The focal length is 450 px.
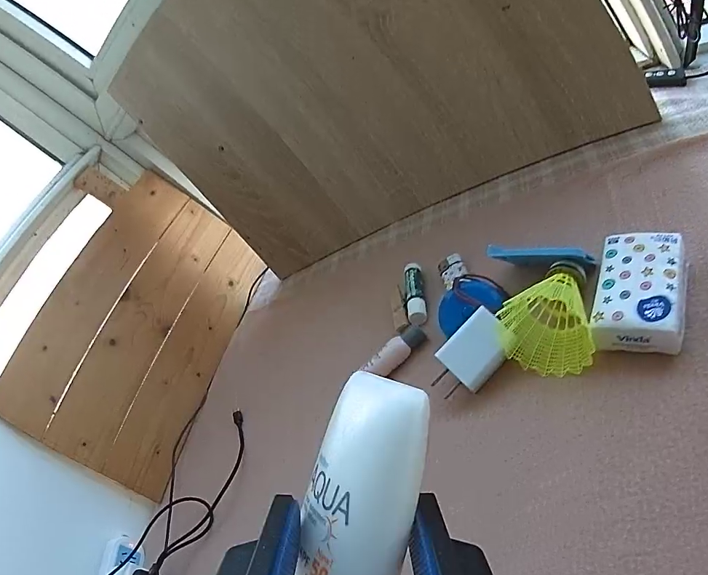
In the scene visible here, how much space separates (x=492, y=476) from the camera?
0.236m

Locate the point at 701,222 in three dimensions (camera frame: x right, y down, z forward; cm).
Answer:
(23.3, -6.0, 23.9)

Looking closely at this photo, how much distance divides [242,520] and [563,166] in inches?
17.91

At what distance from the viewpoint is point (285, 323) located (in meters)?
0.573

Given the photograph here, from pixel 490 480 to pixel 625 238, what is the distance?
0.570 ft

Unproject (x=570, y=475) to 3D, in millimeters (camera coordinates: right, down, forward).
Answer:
(117, 94, 203)

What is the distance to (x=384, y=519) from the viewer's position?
9.2cm

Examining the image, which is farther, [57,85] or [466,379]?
[57,85]

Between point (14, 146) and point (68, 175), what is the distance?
149 mm

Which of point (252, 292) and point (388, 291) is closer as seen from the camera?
point (388, 291)

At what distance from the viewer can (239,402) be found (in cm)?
52.2

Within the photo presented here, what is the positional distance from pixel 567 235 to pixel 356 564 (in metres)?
0.308

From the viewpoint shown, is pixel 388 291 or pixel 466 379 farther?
pixel 388 291

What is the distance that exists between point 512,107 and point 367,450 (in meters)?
0.399

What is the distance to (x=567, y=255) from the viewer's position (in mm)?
272

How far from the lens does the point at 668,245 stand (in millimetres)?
219

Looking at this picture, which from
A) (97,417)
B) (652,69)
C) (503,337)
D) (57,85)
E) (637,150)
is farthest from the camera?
(57,85)

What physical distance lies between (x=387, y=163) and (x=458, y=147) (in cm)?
8.5

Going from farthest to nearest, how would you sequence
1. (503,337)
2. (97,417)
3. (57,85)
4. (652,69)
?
(57,85), (97,417), (652,69), (503,337)

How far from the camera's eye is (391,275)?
1.525 ft

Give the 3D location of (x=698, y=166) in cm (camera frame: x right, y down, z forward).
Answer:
(26.3, -11.4, 26.7)

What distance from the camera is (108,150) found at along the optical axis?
2.136 feet

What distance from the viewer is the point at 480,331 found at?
0.924 ft
